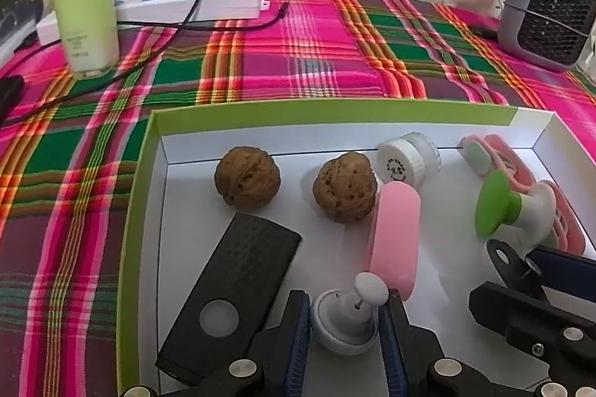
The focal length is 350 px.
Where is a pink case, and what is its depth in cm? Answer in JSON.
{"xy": [392, 254], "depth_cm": 12.7}
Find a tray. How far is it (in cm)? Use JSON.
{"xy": [179, 217], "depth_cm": 14.5}
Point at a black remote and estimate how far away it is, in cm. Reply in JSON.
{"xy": [246, 269], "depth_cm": 11.3}
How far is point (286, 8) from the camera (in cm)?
31.3
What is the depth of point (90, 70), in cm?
20.0
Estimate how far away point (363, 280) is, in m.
0.109
